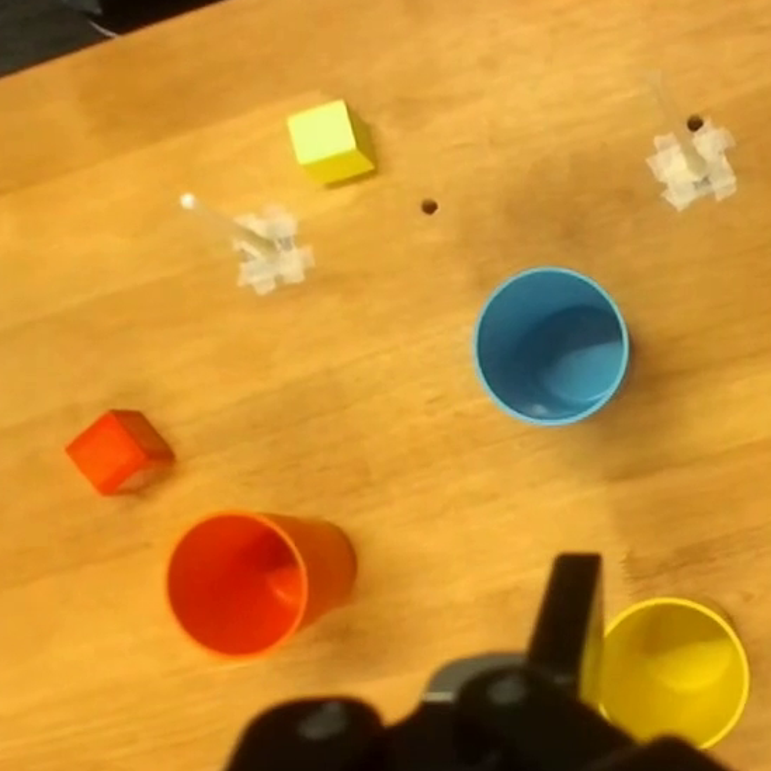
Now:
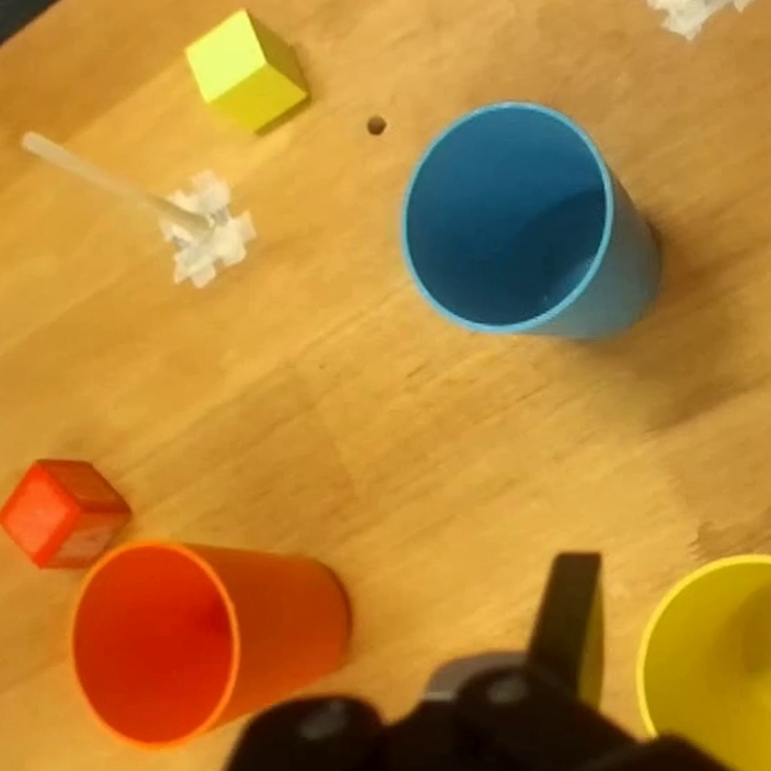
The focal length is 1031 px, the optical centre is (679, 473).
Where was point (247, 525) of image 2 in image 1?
[276, 487]
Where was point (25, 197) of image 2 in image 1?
[105, 181]
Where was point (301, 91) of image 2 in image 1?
[371, 165]
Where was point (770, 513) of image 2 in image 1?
[678, 551]
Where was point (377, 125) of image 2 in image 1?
[429, 206]
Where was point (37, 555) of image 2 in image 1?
[101, 484]
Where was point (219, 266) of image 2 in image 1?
[279, 282]
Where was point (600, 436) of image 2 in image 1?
[567, 475]
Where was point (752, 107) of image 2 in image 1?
[714, 271]
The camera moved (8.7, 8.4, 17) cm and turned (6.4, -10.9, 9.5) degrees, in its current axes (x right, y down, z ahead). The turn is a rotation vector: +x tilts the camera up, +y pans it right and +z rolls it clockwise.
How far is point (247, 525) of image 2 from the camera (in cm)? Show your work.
In image 1: (276, 487)
Lens distortion: small
With the camera's turn undone = (276, 487) rotated by (-6.4, 10.9, -9.5) degrees = (502, 647)
Disparity in x = 502 - 247 = 255 px
Pixels from centre = 502 - 679 = -177 px
Depth = (focal length × move right - pixels from centre × move ahead) / disparity = (1031 × 8.7 - (-177) × 17) / 255 = (8969.7 - (-3009)) / 255 = 11978.7 / 255 = 47.0 cm
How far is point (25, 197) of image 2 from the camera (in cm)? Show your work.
In image 1: (105, 181)
Lens distortion: small
With the camera's turn undone = (105, 181) rotated by (-6.4, 10.9, -9.5) degrees = (321, 393)
Disparity in x = 321 - 25 = 296 px
Pixels from centre = 321 - 679 = -358 px
Depth = (focal length × move right - pixels from centre × move ahead) / disparity = (1031 × 8.7 - (-358) × 17) / 296 = (8969.7 - (-6086)) / 296 = 15055.7 / 296 = 50.9 cm
